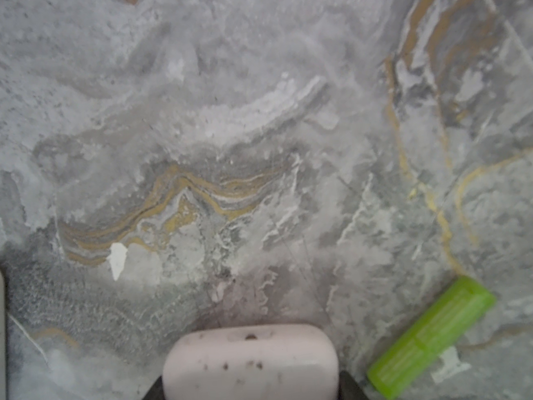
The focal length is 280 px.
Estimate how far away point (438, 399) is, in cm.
9.5
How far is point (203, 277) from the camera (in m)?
0.10
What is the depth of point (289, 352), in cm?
8.0
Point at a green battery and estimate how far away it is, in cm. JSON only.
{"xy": [466, 300], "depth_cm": 8.0}
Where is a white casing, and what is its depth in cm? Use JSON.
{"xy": [250, 382], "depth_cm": 7.8}
